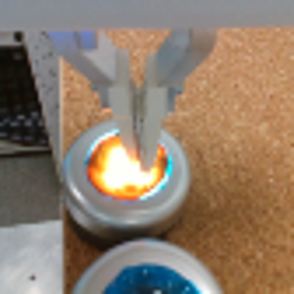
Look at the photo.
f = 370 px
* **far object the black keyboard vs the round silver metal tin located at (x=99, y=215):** The black keyboard.
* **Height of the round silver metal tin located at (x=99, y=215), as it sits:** 38 mm.
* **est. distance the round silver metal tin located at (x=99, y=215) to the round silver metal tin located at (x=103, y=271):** 29 mm.
